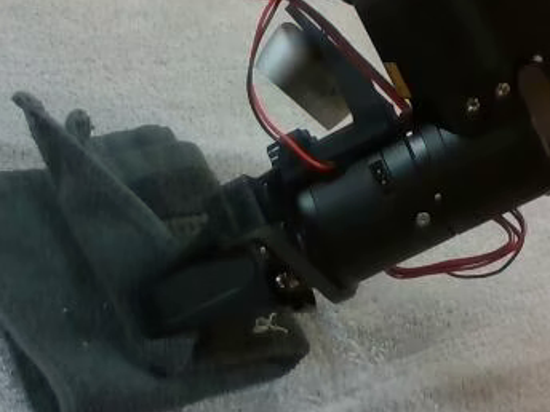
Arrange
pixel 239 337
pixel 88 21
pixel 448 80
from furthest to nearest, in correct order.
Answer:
pixel 88 21 > pixel 239 337 > pixel 448 80

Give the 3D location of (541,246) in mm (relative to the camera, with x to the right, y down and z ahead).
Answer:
(175, 27, 639)

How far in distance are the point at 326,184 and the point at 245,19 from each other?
0.315 m

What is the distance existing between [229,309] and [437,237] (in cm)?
9.3

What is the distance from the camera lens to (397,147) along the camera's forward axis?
35.8cm

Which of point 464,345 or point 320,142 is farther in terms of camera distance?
point 464,345

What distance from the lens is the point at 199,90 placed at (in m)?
0.588

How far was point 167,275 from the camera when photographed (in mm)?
413

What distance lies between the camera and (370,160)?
363 millimetres

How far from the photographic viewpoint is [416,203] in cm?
35.8

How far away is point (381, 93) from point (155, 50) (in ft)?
0.865

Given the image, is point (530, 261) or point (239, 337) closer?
point (239, 337)

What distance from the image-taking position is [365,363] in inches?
19.64

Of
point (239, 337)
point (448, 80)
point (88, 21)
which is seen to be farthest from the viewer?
point (88, 21)

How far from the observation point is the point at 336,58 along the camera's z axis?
36.7 centimetres

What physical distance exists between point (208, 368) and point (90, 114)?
0.567 ft

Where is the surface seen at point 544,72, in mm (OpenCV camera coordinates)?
(90, -44, 330)

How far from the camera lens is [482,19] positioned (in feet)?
1.075

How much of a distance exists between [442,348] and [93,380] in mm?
212

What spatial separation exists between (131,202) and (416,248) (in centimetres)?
14.0

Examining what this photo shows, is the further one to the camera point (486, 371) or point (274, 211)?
point (486, 371)

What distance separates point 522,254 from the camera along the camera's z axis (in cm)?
62.4

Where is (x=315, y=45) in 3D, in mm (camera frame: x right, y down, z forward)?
(15, -61, 375)
